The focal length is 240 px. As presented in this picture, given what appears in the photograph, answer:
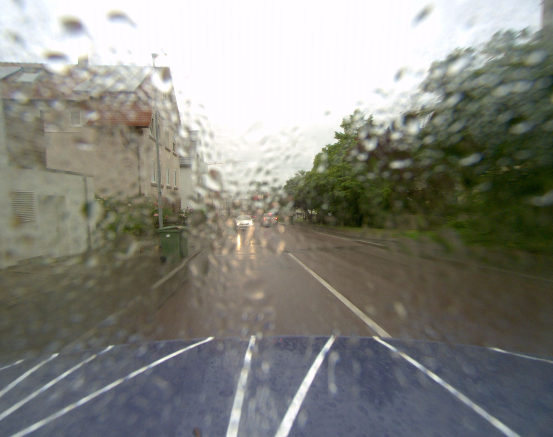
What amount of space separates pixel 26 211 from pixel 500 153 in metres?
12.7

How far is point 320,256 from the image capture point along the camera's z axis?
30.5ft

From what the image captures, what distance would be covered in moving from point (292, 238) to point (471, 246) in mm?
8950

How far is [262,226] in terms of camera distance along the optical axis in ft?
89.4

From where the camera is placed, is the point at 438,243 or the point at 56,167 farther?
the point at 56,167

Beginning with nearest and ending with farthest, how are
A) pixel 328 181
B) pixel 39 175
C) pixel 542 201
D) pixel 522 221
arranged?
pixel 39 175, pixel 542 201, pixel 522 221, pixel 328 181

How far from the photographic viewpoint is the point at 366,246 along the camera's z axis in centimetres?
1072

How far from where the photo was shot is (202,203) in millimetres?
33382

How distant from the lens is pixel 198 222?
19.4 meters

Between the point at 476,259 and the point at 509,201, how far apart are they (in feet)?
7.27

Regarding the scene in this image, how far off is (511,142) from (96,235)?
13613 mm

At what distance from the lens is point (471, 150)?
7.80m

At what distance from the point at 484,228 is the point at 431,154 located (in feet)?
10.8

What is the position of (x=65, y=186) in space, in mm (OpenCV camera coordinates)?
(-7348, -1102, 7515)

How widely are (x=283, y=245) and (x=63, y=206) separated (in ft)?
30.7

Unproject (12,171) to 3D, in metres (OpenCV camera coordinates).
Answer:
(-7.20, -1.26, 5.75)

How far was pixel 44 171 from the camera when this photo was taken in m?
7.76

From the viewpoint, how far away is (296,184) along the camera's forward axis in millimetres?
30044

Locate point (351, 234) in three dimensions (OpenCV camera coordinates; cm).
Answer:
(493, 105, 1665)

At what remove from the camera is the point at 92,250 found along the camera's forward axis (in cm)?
879

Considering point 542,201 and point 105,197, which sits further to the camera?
point 105,197

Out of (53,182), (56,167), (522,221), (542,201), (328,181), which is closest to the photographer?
(53,182)

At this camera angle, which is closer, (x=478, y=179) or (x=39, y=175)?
(x=39, y=175)
